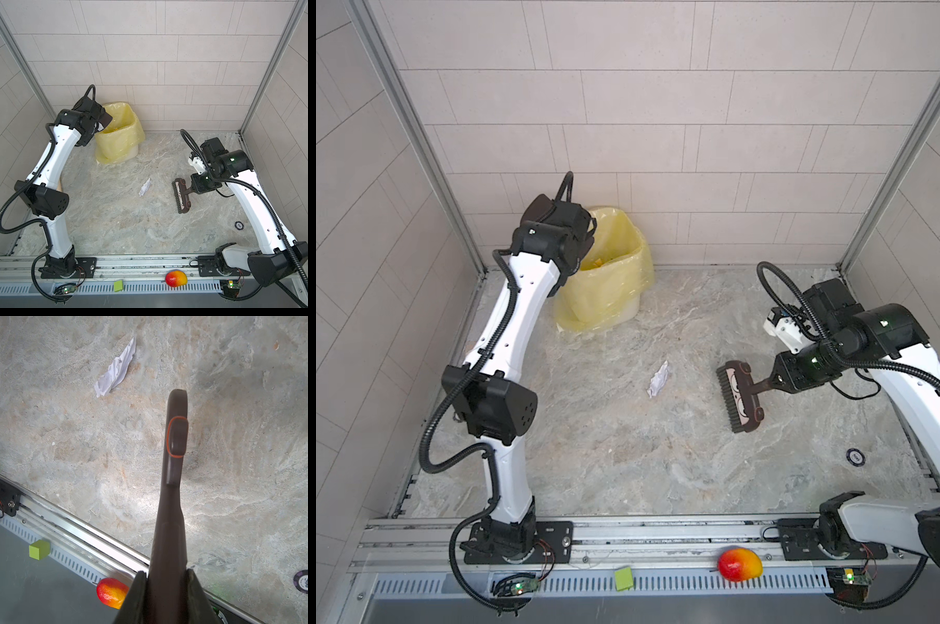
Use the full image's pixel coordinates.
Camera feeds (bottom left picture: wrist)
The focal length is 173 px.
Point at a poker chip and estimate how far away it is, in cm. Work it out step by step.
Pixel: (307, 581)
Edge pixels: (307, 569), (307, 593)
Apparent size = 593 - 569 = 24 px
True size ≈ 4.0 cm
Depth = focal length * true size / apparent size = 173 * 4.0 / 24 = 28.8 cm
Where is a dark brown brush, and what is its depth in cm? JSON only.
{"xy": [175, 465], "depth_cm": 13.5}
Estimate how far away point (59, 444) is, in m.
0.384
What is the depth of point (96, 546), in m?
0.399
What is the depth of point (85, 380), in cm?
34.3
